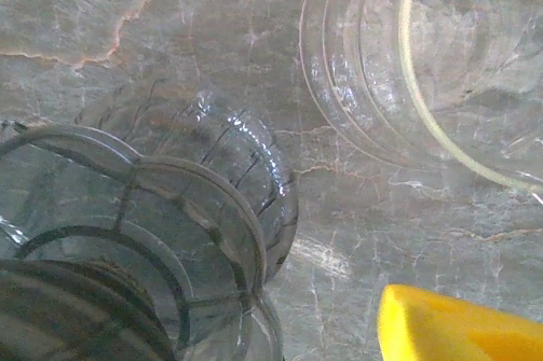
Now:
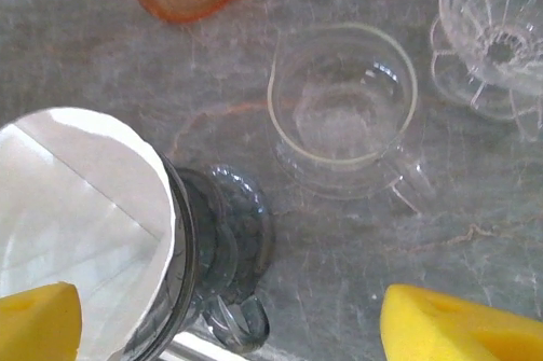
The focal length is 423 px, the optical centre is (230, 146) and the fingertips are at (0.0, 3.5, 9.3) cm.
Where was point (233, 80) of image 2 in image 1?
out of view
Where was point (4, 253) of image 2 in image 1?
out of view
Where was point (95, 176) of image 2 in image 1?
out of view
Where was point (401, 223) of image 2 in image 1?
[486, 199]
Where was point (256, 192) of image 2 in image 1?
[270, 148]
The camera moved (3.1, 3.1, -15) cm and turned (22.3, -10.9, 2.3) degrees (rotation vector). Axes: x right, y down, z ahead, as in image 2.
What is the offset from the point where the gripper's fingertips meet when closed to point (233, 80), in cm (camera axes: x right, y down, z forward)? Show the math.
In image 1: out of view, so can't triangulate
Depth: about 34.5 cm
Right of the camera = (x - centre x) * depth / focal length = (233 - 230) * 34.5 / 423 = 0.2 cm
Down from the camera = (y - centre y) * depth / focal length = (80 - 146) * 34.5 / 423 = -5.4 cm
Offset = (right, down, depth) - fingertips = (0.2, -5.4, 34.5) - (0.0, 3.5, 9.3) = (0.2, -8.9, 25.2) cm
Is that point where the fingertips would close? no
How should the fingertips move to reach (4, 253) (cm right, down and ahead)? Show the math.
In image 1: out of view, so can't triangulate
Depth: about 17.7 cm
Right of the camera = (x - centre x) * depth / focal length = (4 - 230) * 17.7 / 423 = -9.5 cm
Down from the camera = (y - centre y) * depth / focal length = (253 - 146) * 17.7 / 423 = 4.5 cm
Offset = (right, down, depth) - fingertips = (-9.5, 4.5, 17.7) - (0.0, 3.5, 9.3) = (-9.5, 1.0, 8.4) cm
Is that point where the fingertips would close? no
